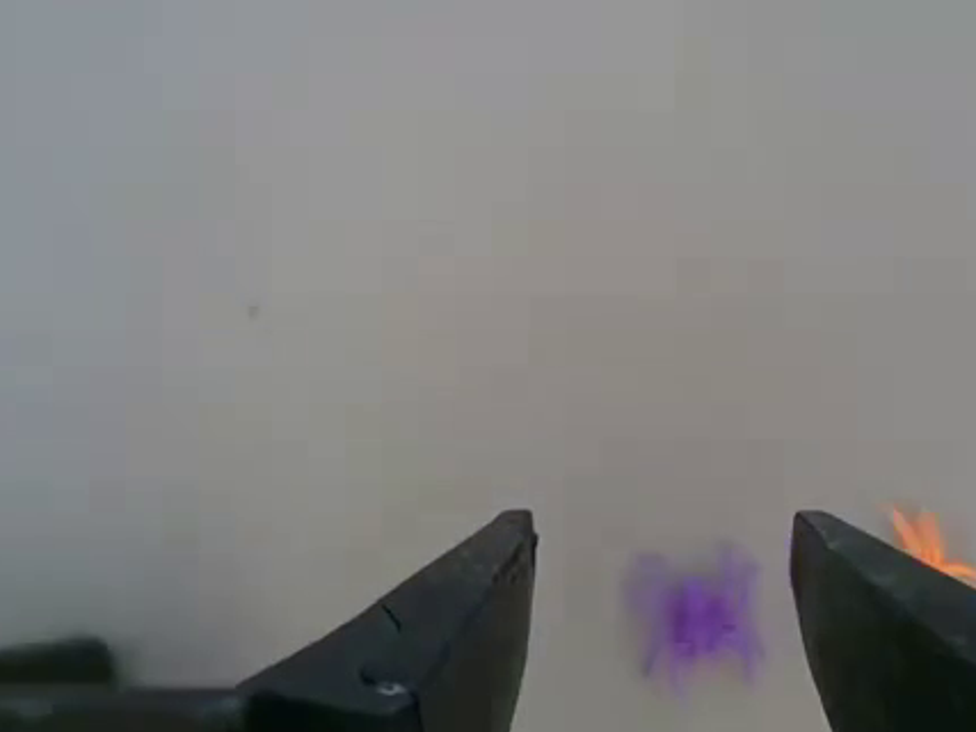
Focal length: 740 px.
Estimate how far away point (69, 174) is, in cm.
16.8
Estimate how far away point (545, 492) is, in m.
0.165
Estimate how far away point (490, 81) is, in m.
0.164
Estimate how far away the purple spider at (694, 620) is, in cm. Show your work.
Real size ≈ 2.4 cm
Endpoints: (643, 625), (753, 615)
Apparent size = sqrt((753 - 643)^2 + (625 - 615)^2) = 110 px
Depth = focal length * real size / apparent size = 740 * 2.4 / 110 = 16.1 cm
